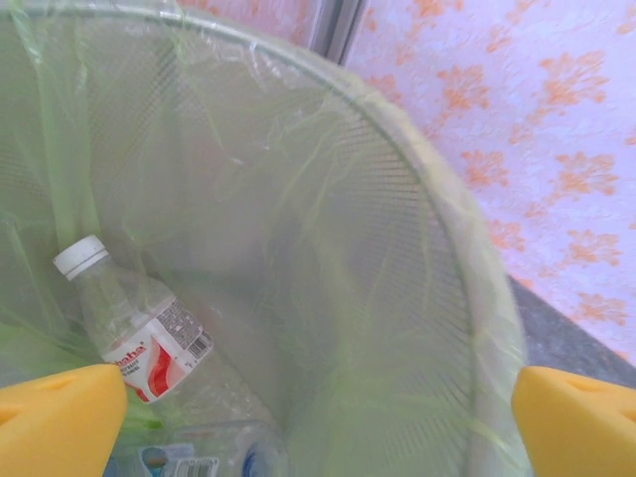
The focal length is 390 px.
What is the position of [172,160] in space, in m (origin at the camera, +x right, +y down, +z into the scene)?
(-0.084, -0.047, 0.234)

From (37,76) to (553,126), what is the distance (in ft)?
1.301

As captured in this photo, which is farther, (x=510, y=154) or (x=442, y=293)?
(x=510, y=154)

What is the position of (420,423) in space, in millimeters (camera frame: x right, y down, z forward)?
(44, 75, 157)

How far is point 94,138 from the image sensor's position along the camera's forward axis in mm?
204

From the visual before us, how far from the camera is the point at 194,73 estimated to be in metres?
0.190

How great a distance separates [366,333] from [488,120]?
0.295 metres

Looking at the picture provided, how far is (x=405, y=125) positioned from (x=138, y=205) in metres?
0.183

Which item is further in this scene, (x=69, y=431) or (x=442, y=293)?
(x=442, y=293)

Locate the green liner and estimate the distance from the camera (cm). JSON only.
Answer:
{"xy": [298, 247], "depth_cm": 24.9}

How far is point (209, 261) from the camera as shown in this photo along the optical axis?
302mm

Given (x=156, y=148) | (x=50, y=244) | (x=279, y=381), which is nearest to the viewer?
(x=156, y=148)

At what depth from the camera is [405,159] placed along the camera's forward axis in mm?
173

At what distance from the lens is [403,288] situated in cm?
18.3

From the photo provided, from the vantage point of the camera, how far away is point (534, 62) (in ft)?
1.108

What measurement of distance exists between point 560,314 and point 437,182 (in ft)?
1.417

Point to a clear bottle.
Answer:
[139, 324]

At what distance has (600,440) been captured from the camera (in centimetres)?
6.6

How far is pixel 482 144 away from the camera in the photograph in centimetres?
41.8
